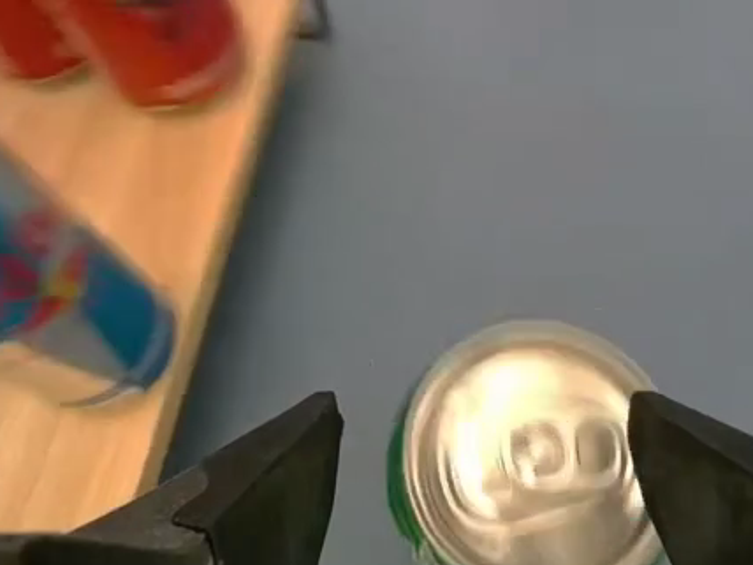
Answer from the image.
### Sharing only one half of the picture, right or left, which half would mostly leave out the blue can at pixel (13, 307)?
Right

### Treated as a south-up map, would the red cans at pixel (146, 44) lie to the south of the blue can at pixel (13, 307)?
Yes

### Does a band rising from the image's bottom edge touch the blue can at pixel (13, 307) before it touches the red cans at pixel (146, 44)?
Yes

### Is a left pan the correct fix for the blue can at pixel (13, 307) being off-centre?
Yes

